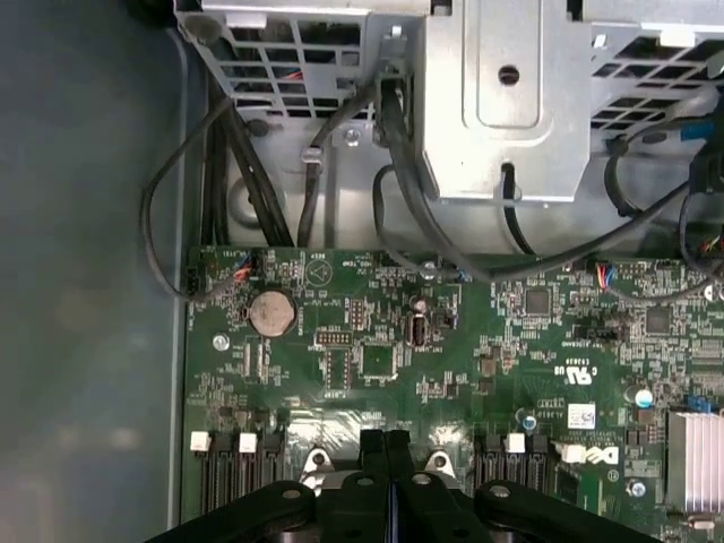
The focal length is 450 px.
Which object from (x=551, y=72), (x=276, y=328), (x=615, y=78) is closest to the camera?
(x=551, y=72)

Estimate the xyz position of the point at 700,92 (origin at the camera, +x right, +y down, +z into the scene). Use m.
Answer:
(0.132, -0.071, 0.172)

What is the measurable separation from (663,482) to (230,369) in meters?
0.209

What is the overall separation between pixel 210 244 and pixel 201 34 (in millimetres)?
102

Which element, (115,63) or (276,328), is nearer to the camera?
(115,63)

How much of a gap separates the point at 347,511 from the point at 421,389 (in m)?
0.114

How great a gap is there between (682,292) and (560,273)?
0.191 ft

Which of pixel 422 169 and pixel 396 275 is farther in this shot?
pixel 396 275

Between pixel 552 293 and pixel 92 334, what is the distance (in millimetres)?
187

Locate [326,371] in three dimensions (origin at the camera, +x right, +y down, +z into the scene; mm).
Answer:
(-15, 44, 206)

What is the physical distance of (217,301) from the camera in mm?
206

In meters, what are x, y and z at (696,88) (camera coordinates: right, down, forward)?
(0.129, -0.072, 0.170)

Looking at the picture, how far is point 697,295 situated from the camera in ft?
0.690

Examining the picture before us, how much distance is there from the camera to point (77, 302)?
0.408ft

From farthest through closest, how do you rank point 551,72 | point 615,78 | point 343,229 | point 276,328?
point 343,229, point 276,328, point 615,78, point 551,72

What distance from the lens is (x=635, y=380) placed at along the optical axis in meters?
0.209

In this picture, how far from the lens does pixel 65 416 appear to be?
12.0 cm

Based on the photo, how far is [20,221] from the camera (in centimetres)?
9.9

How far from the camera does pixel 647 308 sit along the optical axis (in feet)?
0.688

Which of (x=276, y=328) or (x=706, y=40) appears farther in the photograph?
(x=276, y=328)

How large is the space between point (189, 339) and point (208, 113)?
0.101 metres

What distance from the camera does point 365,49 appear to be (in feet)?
0.491

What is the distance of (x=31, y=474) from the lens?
0.107 meters
